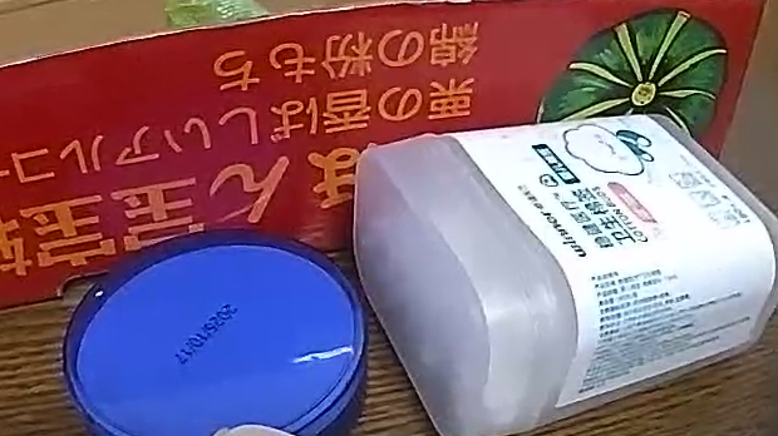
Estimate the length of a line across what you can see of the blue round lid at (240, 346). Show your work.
Real size ≈ 6.7 cm
Opposite edges: (67, 391), (367, 314)
Size in pixels = sqrt((367 - 67)^2 + (391 - 314)^2) = 310 px
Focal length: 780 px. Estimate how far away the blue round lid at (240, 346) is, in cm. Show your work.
Depth = focal length * real size / size in pixels = 780 * 6.7 / 310 = 16.9 cm
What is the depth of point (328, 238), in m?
0.197
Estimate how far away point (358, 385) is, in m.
0.158
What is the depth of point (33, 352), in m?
0.183
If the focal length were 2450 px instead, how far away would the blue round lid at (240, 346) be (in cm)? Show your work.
Depth = focal length * real size / size in pixels = 2450 * 6.7 / 310 = 53.0 cm
